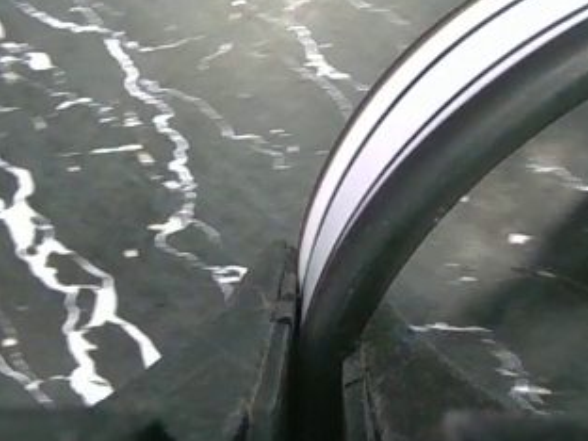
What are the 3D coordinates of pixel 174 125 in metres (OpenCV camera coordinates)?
(-0.046, -0.037, 0.316)

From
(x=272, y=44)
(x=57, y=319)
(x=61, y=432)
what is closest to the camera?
(x=61, y=432)

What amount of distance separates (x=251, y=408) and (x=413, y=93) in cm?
4.7

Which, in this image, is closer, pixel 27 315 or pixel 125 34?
pixel 125 34

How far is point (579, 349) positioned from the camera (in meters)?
0.322

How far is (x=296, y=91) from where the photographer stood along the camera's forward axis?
0.311 m

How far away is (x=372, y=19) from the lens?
30.5 cm

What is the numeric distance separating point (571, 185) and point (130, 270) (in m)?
0.176

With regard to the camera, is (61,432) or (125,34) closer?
(61,432)

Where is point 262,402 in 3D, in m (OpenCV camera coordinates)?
(-0.003, 0.017, 0.079)

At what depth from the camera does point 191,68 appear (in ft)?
1.023

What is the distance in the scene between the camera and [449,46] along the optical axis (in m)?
0.104

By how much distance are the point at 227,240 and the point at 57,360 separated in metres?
0.084

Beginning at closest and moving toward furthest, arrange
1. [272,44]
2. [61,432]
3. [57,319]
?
[61,432]
[272,44]
[57,319]

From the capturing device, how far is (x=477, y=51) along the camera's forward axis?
0.324 ft

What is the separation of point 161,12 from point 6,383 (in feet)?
0.527

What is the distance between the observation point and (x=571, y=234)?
315 mm

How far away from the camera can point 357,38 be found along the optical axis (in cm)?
30.7

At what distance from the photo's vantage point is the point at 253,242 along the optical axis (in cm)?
32.1

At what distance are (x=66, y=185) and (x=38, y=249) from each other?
2.8 centimetres

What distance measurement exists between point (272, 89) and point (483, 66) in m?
0.219

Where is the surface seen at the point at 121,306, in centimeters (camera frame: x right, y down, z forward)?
(-6.8, 3.3, 32.9)
